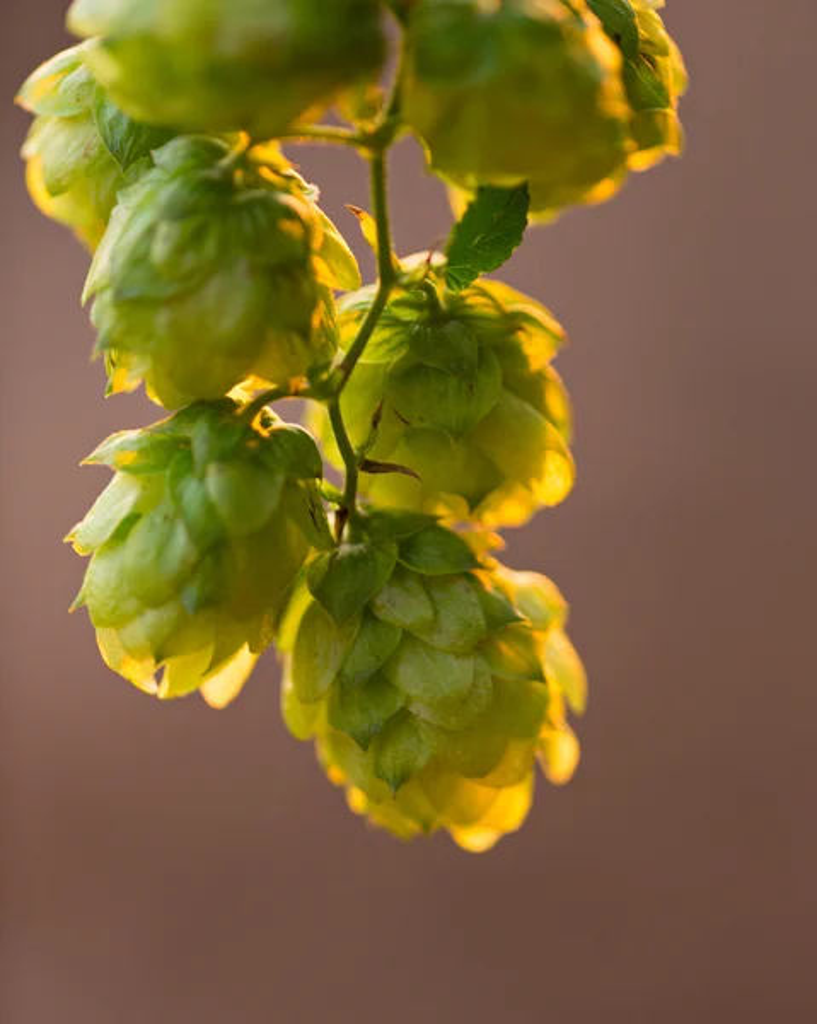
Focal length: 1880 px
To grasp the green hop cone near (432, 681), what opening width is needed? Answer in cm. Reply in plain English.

Around 3.5 cm, I'd say.

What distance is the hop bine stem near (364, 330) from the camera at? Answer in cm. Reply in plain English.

Estimated at 20.1 cm.

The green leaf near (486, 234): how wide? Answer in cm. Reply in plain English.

About 0.7 cm, judging by the image.

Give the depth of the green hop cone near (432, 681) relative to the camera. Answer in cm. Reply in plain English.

Maybe 22.3 cm.

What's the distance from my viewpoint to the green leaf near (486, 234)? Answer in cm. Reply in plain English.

It's roughly 21.0 cm from the lens.

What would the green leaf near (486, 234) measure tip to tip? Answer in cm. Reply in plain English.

close to 1.4 cm

